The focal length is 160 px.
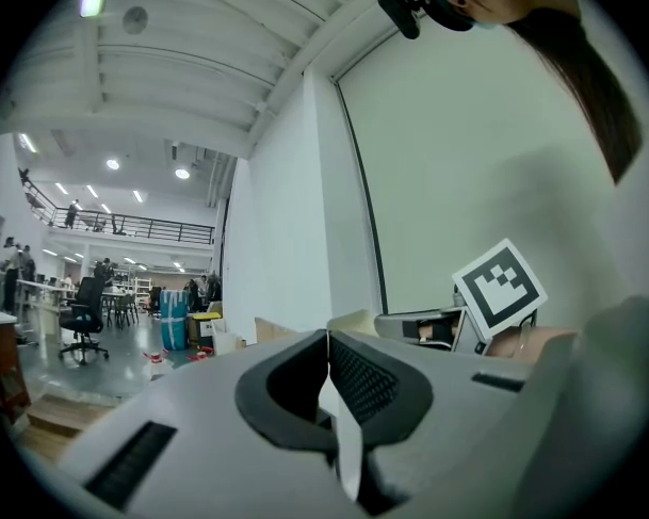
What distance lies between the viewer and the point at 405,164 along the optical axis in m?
0.50

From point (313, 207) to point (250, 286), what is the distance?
0.87 meters

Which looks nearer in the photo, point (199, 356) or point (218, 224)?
point (199, 356)

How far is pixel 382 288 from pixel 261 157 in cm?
152.6

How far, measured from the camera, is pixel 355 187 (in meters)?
0.62

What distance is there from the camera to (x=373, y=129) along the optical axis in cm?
60.9

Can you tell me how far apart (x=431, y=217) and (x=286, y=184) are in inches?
27.91

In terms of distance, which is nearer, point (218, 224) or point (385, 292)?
point (385, 292)

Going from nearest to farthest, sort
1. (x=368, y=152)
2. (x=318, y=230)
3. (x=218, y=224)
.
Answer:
1. (x=318, y=230)
2. (x=368, y=152)
3. (x=218, y=224)

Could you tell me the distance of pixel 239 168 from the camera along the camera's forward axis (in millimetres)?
2298

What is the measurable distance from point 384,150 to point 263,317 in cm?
104.0

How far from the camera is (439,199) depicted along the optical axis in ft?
1.37

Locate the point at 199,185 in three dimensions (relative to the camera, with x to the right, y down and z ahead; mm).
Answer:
(-4866, -2815, 5018)

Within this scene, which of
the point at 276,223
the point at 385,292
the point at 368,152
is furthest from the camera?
the point at 276,223

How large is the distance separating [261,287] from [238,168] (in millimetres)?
2550

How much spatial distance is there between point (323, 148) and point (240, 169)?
2307 millimetres

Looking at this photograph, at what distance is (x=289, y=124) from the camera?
93.1 centimetres

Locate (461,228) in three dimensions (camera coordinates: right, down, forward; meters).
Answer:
(0.394, -0.086, 0.370)

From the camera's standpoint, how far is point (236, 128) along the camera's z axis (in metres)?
1.39

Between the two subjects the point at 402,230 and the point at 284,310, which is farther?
the point at 284,310

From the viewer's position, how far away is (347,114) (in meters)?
0.73

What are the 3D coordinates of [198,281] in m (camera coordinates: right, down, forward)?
(-4.178, 0.770, 4.580)

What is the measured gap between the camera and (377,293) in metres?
0.56
